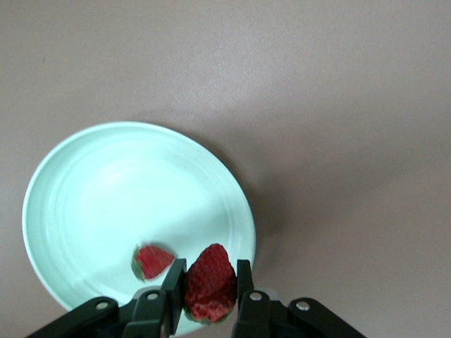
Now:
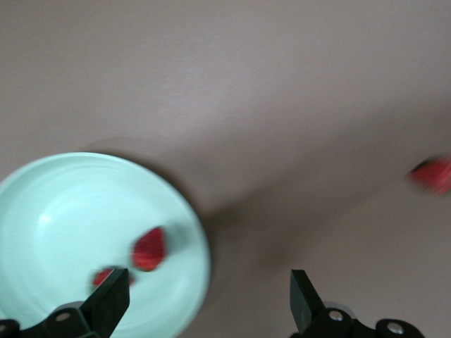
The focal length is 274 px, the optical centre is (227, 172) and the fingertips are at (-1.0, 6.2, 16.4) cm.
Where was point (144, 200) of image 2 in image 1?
[193, 177]
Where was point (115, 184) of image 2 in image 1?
[163, 158]
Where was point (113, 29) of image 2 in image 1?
out of view
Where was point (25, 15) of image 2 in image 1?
out of view
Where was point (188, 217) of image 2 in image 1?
[238, 200]
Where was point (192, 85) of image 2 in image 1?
[246, 54]
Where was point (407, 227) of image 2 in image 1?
out of view
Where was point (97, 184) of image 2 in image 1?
[144, 157]
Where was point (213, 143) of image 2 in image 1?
[266, 118]
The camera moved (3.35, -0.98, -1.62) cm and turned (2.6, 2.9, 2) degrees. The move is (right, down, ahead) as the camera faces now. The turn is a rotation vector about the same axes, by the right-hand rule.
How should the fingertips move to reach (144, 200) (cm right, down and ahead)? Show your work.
In image 1: (193, 177)
Lens distortion: small
With the camera's turn undone = (193, 177) rotated by (-2.6, -2.9, -2) degrees = (179, 191)
Shift in x = 179 − 144 = 35 px
Pixels from centre = 179 − 227 = -48 px
Depth = (focal length × move right − pixels from centre × move ahead) / shift = (274 × 3.35 − (-48) × (-1.62)) / 35 = (917.9 − 77.76) / 35 = 840.14 / 35 = 24.0 cm
Right of the camera = (x − centre x) × depth / focal length = (144 − 227) × 24.0 / 274 = -7.3 cm
Down from the camera = (y − centre y) × depth / focal length = (200 − 172) × 24.0 / 274 = 2.5 cm
Offset = (right, down, depth) − fingertips = (-7.3, 2.5, 24.0) − (-1.0, 6.2, 16.4) = (-6.3, -3.7, 7.6) cm
Between the fingers? no
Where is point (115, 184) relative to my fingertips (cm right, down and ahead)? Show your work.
In image 1: (163, 158)
Lens distortion: small
With the camera's turn undone = (163, 158) rotated by (-2.6, -2.9, -2) degrees = (148, 173)
Shift in x = 148 − 115 = 33 px
Pixels from centre = 148 − 227 = -79 px
Depth = (focal length × move right − pixels from centre × move ahead) / shift = (274 × 3.35 − (-79) × (-1.62)) / 33 = (917.9 − 127.98) / 33 = 789.92 / 33 = 23.9 cm
Right of the camera = (x − centre x) × depth / focal length = (115 − 227) × 23.9 / 274 = -9.8 cm
Down from the camera = (y − centre y) × depth / focal length = (184 − 172) × 23.9 / 274 = 1.0 cm
Offset = (right, down, depth) − fingertips = (-9.8, 1.0, 23.9) − (-1.0, 6.2, 16.4) = (-8.8, -5.2, 7.5) cm
Between the fingers? no
